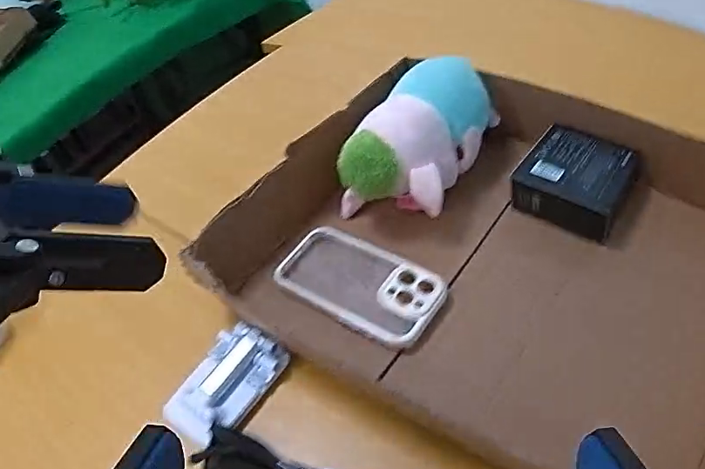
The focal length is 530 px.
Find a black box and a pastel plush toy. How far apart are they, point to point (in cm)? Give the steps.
Black box: pixel (572, 182), depth ≈ 45.5 cm
Pastel plush toy: pixel (413, 146), depth ≈ 45.9 cm
Difference in the image plane ≈ 14.8 cm
Depth difference = 45.9 - 45.5 = 0.4 cm
Distance = √(difference in the image plane² + depth difference²) = √(14.8² + 0.4²) = 14.8 cm
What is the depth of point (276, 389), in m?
0.42
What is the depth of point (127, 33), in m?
1.04
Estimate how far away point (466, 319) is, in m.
0.43
